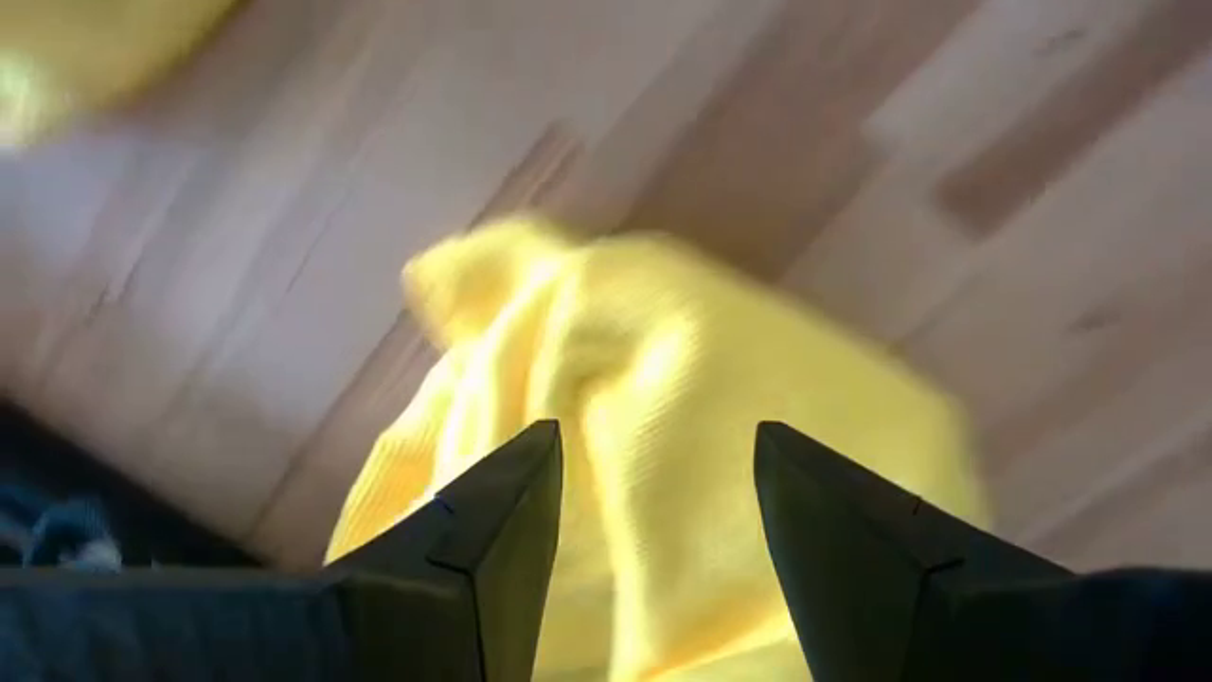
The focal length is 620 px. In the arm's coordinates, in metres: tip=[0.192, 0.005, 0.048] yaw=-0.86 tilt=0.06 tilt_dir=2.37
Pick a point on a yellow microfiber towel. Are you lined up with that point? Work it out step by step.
Yellow microfiber towel: at (608, 334)
Where the gripper would land: (664, 386)
Gap right in the picture ≈ -0.013 m
Gap up in the picture ≈ 0.010 m
Picture right, in the arm's axes = (cos(yaw), sin(yaw)) = (cos(-0.86), sin(-0.86)) = (0.652, -0.758)
Picture up, in the arm's axes = (-sin(yaw), cos(yaw)) = (0.758, 0.652)
Move = gap right × picture right + gap up × picture up = -0.013 × (0.652, -0.758) + 0.010 × (0.758, 0.652) = (-0.001, 0.016) m
New position = tip + move = (0.192, 0.005) + (-0.001, 0.016) = (0.191, 0.021) m
Distance to move = √((-0.001)² + 0.016²) = 0.016 m
Lined up (within 0.02 m)? 0.016 < 0.02, so yes
